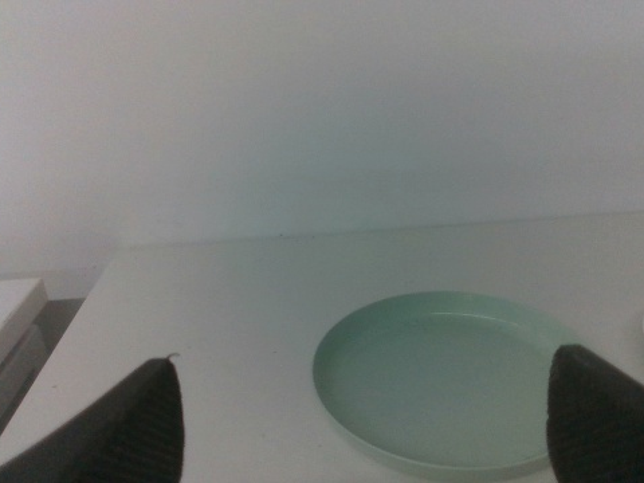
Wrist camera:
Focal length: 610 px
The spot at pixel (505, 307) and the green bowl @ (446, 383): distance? 92 millimeters.
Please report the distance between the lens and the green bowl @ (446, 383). 408 millimeters.
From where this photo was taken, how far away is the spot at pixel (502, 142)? 617 millimeters.
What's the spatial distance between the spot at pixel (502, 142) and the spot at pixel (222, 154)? 284 millimeters.
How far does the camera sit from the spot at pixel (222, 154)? 605 millimeters.
